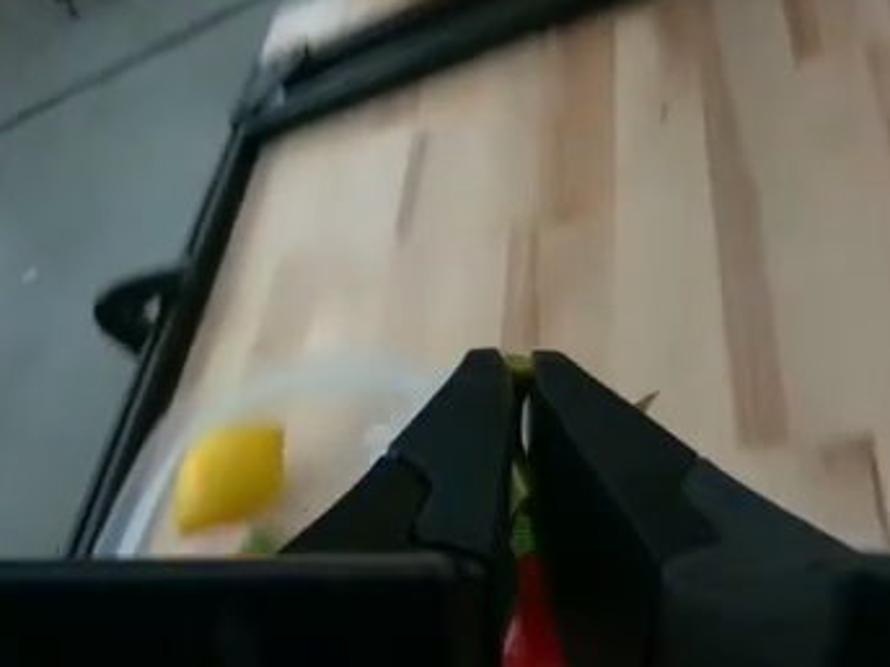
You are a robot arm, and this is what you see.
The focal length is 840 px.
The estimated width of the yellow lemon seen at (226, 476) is 0.047 m.
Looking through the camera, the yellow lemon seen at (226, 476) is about 0.365 m away.
